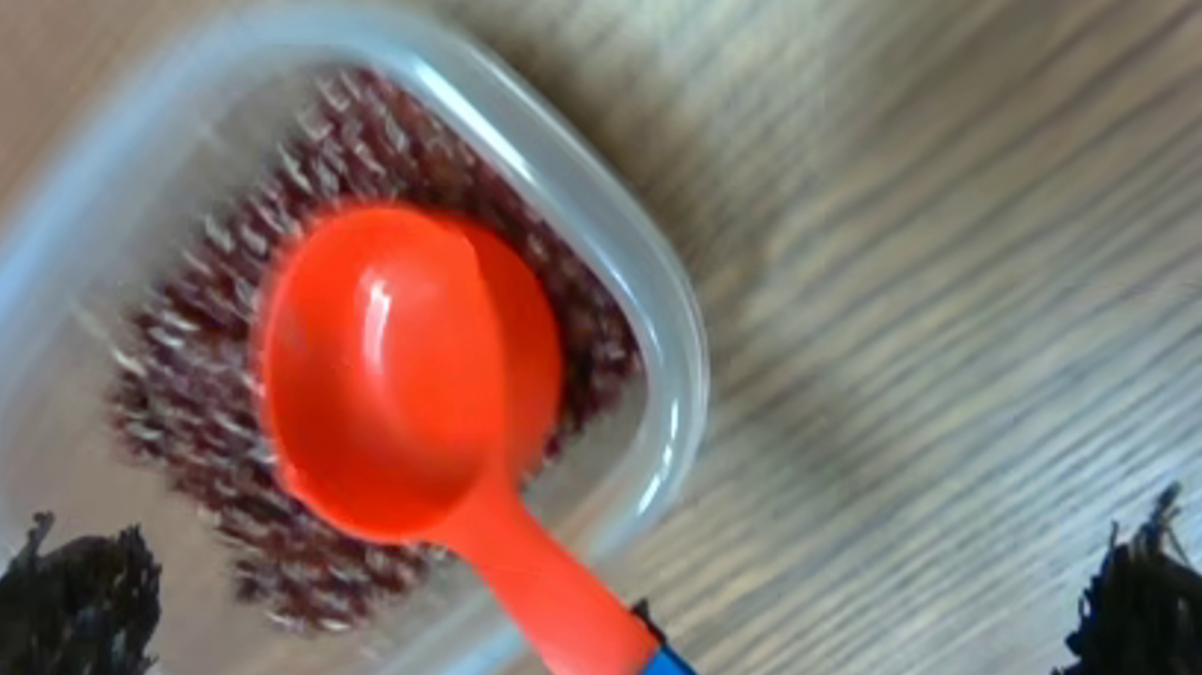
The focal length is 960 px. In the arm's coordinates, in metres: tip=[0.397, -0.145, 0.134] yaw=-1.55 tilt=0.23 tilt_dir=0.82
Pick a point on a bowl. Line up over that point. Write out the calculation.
Bowl: pixel (213, 107)
Spot straight below the gripper: (696, 345)
Gap right in the picture ≈ -0.087 m
Gap up in the picture ≈ 0.036 m
Picture right, in the arm's axes = (cos(yaw), sin(yaw)) = (cos(-1.55), sin(-1.55)) = (0.021, -1.000)
Picture up, in the arm's axes = (-sin(yaw), cos(yaw)) = (1.000, 0.021)
Move = gap right × picture right + gap up × picture up = -0.087 × (0.021, -1.000) + 0.036 × (1.000, 0.021) = (0.034, 0.088) m
Goal = tip + move = (0.397, -0.145) + (0.034, 0.088) = (0.431, -0.057) m
Length of the move = √(0.034² + 0.088²) = 0.094 m
Lined up to begin with (within 0.02 m)? 0.094 ≥ 0.02, so no
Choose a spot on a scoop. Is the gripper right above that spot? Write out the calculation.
Scoop: pixel (410, 366)
Spot straight below the gripper: (696, 345)
Gap right in the picture ≈ -0.061 m
Gap up in the picture ≈ -0.020 m
Picture right, in the arm's axes = (cos(yaw), sin(yaw)) = (cos(-1.55), sin(-1.55)) = (0.021, -1.000)
Picture up, in the arm's axes = (-sin(yaw), cos(yaw)) = (1.000, 0.021)
Move = gap right × picture right + gap up × picture up = -0.061 × (0.021, -1.000) + (-0.020) × (1.000, 0.021) = (-0.021, 0.061) m
Goal = tip + move = (0.397, -0.145) + (-0.021, 0.061) = (0.376, -0.084) m
Length of the move = √((-0.021)² + 0.061²) = 0.065 m
Lined up (within 0.02 m)? 0.065 ≥ 0.02, so no
